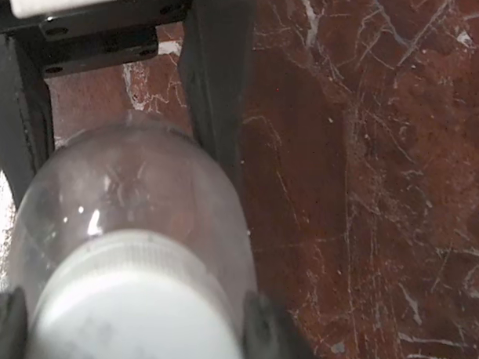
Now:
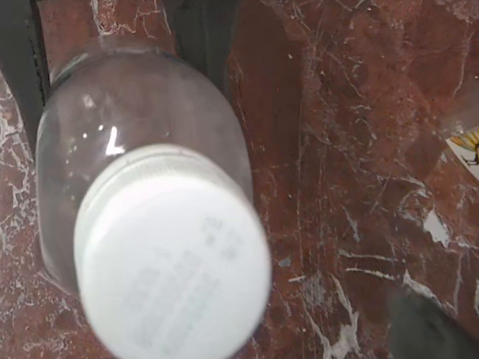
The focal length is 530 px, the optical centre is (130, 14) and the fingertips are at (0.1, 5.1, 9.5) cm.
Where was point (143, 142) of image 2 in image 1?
[116, 225]
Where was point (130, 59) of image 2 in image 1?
[122, 133]
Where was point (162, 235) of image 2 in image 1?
[117, 335]
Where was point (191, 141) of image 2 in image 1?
[168, 223]
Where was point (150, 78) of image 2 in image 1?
[135, 154]
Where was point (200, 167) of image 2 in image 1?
[166, 254]
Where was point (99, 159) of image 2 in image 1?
[70, 244]
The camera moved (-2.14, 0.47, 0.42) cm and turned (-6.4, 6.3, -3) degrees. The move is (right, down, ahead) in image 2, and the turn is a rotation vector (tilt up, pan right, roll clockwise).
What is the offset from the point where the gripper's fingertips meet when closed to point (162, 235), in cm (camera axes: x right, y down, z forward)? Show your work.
In image 1: (117, 335)
Lens distortion: small
With the camera's turn undone = (117, 335) rotated by (6.4, -6.3, 3) degrees = (46, 259)
Parallax in x = 46 - 162 = -116 px
Pixels from centre = 46 - 130 = -84 px
Depth = (focal length * move right - pixels from centre * move ahead) / parallax = (530 * (-2.14) - (-84) * 0.42) / (-116) = (-1134.2 - (-35.28)) / (-116) = -1098.92 / (-116) = 9.5 cm
Right of the camera: about 0.6 cm
Down from the camera: about 3.7 cm
Offset = (right, down, depth) - fingertips = (0.6, 3.7, 9.5) - (0.1, 5.1, 9.5) = (0.5, -1.4, 0.0) cm
Would the fingertips close on that exact spot? maybe
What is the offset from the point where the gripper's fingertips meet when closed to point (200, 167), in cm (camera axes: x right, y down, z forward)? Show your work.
In image 1: (166, 254)
Lens distortion: small
With the camera's turn undone = (166, 254) rotated by (6.4, -6.3, 3) degrees = (97, 186)
Parallax in x = 97 - 200 = -103 px
Pixels from centre = 97 - 130 = -33 px
Depth = (focal length * move right - pixels from centre * move ahead) / parallax = (530 * (-2.14) - (-33) * 0.42) / (-103) = (-1134.2 - (-13.86)) / (-103) = -1120.34 / (-103) = 10.9 cm
Right of the camera: about 1.4 cm
Down from the camera: about 2.9 cm
Offset = (right, down, depth) - fingertips = (1.4, 2.9, 10.9) - (0.1, 5.1, 9.5) = (1.3, -2.2, 1.4) cm
Would the fingertips close on that exact spot? no
